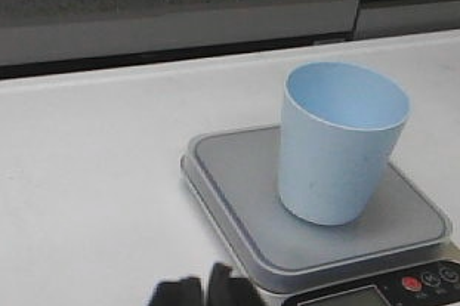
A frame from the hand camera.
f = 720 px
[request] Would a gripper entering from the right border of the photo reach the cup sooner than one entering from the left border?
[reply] yes
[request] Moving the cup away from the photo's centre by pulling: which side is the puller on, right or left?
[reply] right
